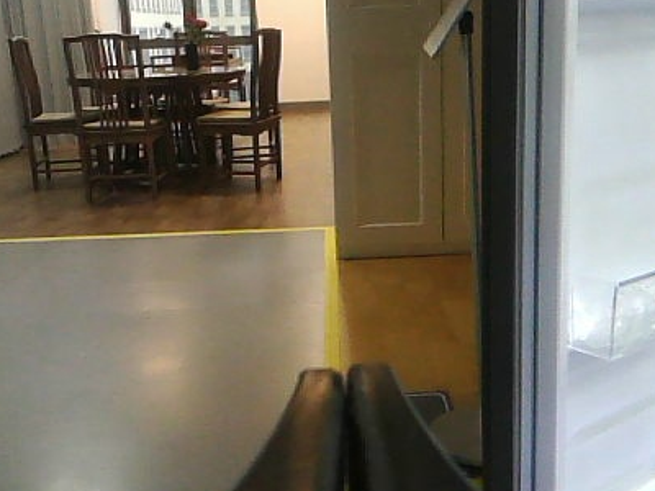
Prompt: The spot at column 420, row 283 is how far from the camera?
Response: Approximately 3.38 metres.

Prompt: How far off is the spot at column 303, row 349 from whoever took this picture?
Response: Approximately 2.74 metres.

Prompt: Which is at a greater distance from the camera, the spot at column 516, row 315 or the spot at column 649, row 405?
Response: The spot at column 649, row 405.

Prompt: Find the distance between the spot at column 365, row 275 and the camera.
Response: Approximately 3.53 metres.

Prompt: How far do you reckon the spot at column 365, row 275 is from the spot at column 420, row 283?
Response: Approximately 0.27 metres.

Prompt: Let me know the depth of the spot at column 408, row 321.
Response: Approximately 2.96 metres.

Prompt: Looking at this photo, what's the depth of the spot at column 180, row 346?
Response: Approximately 2.83 metres.

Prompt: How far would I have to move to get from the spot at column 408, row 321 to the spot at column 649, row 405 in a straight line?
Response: Approximately 1.91 metres.

